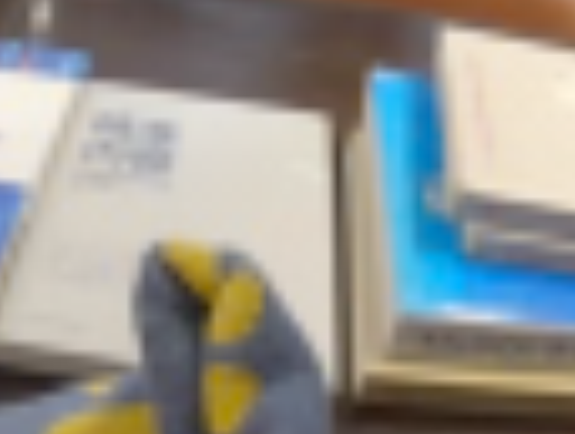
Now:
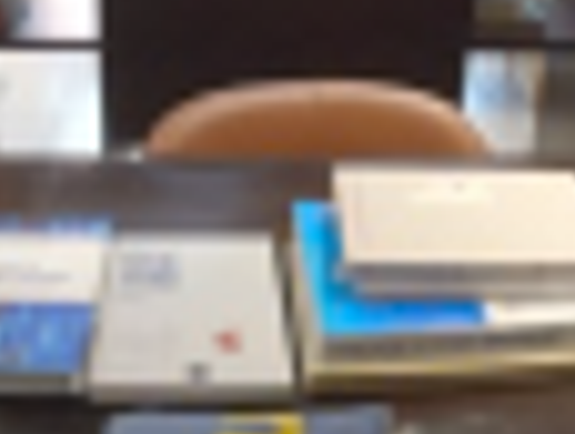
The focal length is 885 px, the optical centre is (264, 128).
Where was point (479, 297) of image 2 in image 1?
out of view
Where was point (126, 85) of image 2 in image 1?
out of view
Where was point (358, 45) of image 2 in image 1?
out of view
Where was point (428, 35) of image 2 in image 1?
out of view
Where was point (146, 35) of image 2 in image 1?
out of view
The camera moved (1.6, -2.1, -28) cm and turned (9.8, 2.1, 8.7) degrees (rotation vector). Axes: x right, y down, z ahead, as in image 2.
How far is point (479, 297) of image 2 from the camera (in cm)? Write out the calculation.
Same point in image 1: out of view, so can't triangulate
Depth ≈ 65.4 cm
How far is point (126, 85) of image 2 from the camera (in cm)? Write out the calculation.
Same point in image 1: out of view, so can't triangulate
Depth ≈ 175.2 cm
